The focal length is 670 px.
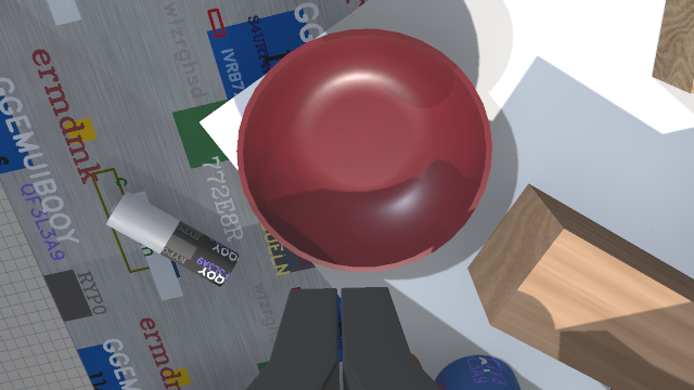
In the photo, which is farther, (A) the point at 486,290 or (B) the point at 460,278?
(B) the point at 460,278

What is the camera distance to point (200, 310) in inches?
15.50

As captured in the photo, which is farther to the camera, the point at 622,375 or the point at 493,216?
the point at 493,216

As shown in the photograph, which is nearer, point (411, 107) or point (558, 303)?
point (558, 303)

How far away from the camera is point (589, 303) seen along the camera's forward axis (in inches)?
12.82

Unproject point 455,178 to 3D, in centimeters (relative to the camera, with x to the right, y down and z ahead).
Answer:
(5.7, -0.9, 34.7)

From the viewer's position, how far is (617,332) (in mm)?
332

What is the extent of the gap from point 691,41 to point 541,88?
0.072 m

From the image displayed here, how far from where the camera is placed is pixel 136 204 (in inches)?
13.89

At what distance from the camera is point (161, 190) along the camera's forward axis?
0.366m

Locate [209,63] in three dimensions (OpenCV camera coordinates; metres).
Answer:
(-0.070, -0.068, 0.342)

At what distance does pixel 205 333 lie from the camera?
39.9cm

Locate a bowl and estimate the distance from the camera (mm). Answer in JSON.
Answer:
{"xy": [364, 150], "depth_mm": 355}

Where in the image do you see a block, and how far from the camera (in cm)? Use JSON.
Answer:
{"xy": [587, 297], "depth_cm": 32.4}

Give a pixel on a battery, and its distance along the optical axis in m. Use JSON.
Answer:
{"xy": [172, 238], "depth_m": 0.355}

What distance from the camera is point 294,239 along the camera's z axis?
346 mm

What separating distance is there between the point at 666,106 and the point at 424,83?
13.2 cm

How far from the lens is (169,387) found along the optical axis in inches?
16.26

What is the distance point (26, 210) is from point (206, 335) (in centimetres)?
12.4

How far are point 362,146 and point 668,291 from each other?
168 mm
